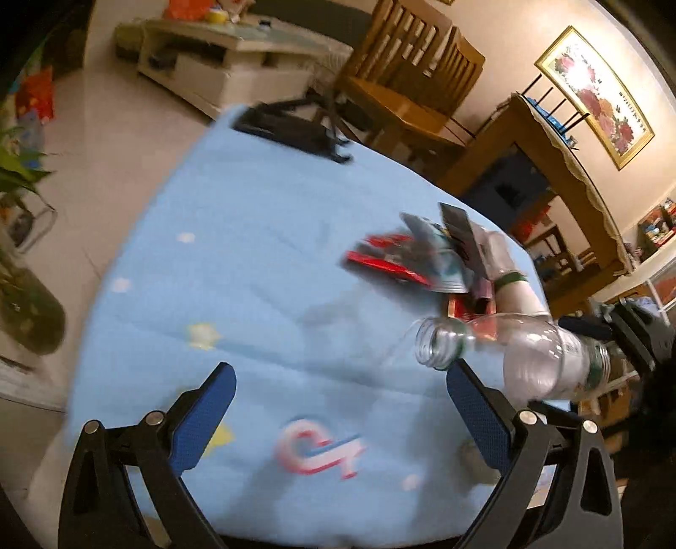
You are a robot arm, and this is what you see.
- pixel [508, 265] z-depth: 0.269 meters
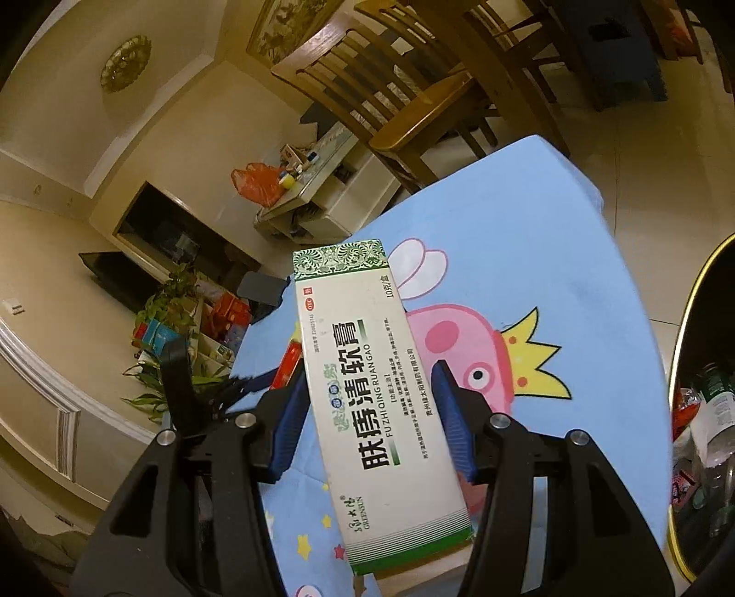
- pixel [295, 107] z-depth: 3.050 meters
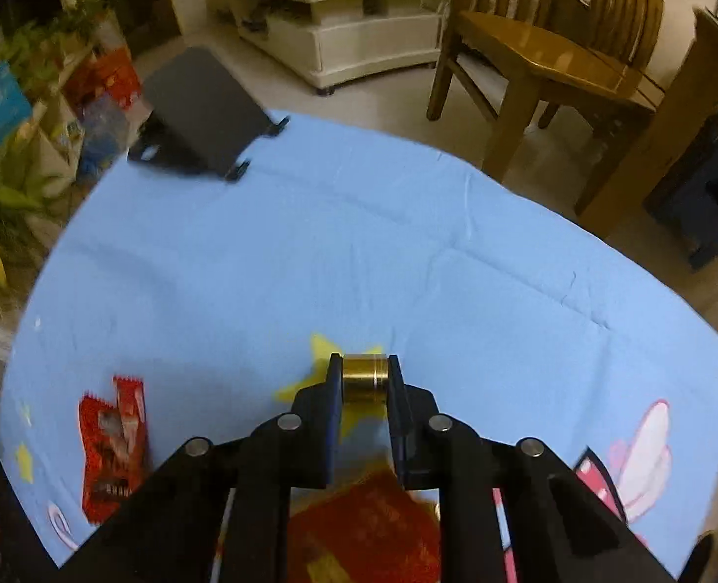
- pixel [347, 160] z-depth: 0.180 meters
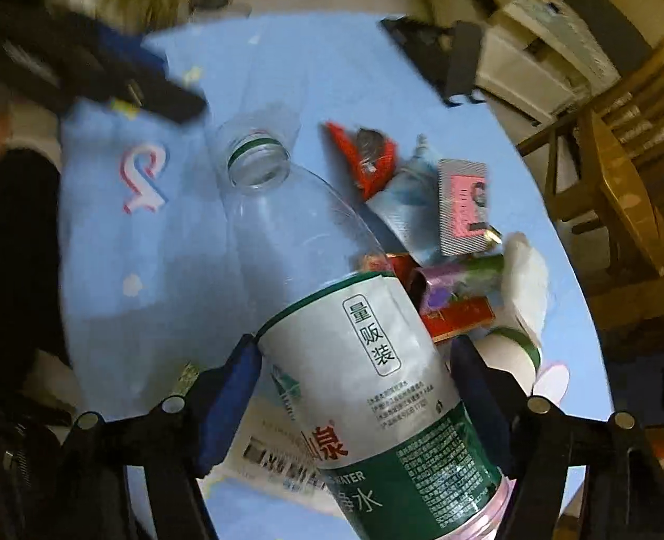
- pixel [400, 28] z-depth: 0.301 meters
